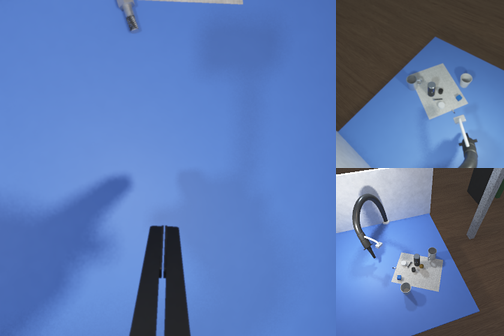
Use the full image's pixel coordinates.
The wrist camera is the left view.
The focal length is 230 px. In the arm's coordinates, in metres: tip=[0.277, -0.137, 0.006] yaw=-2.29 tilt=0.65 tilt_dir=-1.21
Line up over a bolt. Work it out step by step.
Bolt: pixel (129, 14)
Going straight down, the gripper lands at: (137, 202)
Offset right in the picture ≈ -0.013 m
Offset up in the picture ≈ 0.164 m
Picture right, in the arm's axes = (cos(yaw), sin(yaw)) = (cos(-2.29), sin(-2.29)) = (-0.659, -0.752)
Picture up, in the arm's axes = (-sin(yaw), cos(yaw)) = (0.752, -0.659)
Move = offset right × picture right + offset up × picture up = -0.013 × (-0.659, -0.752) + 0.164 × (0.752, -0.659) = (0.132, -0.098) m
Target = tip + move = (0.277, -0.137) + (0.132, -0.098) = (0.409, -0.235) m
Length of the move = √(0.132² + (-0.098)²) = 0.164 m
Lined up already (within 0.02 m)? 0.164 ≥ 0.02, so no
